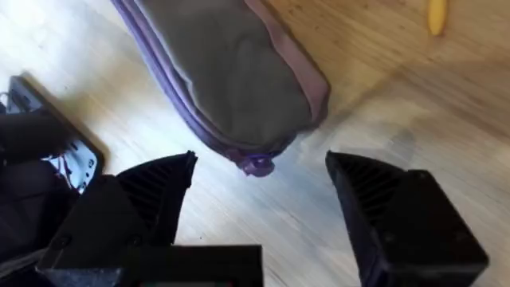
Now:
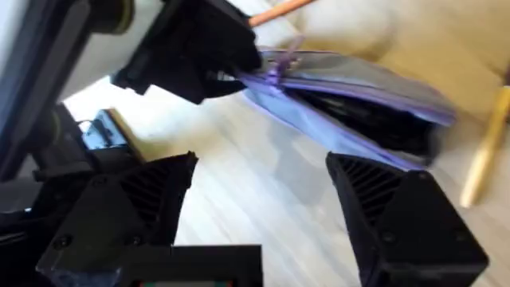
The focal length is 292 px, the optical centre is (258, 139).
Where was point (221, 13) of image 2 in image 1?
out of view
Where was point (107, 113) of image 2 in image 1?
[20, 79]
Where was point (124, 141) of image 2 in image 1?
[42, 104]
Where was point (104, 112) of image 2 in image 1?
[17, 79]
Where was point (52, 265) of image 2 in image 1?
on the gripper
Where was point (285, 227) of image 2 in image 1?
hidden
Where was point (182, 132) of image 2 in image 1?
[92, 73]
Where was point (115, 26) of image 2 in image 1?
out of view
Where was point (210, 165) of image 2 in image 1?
[129, 102]
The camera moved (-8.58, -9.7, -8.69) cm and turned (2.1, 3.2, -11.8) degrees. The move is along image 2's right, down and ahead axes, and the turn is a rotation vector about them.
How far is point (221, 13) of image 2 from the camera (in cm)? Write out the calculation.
Match in image 1: out of view, so can't triangulate
Estimated depth ≈ 21.3 cm
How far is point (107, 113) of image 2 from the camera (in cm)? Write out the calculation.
Match in image 1: (20, 79)
Lens distortion: small
With the camera's turn undone = (20, 79) rotated by (-2.1, -3.2, 11.8) degrees = (12, 37)
Shift in x = 12 - 107 = -95 px
Pixels from centre = 12 - 258 = -246 px
Depth = (focal length × move right - pixels from centre × move ahead) / shift = (292 × (-8.58) - (-246) × (-8.69)) / (-95) = (-2505.36 - 2137.74) / (-95) = -4643.1 / (-95) = 48.9 cm
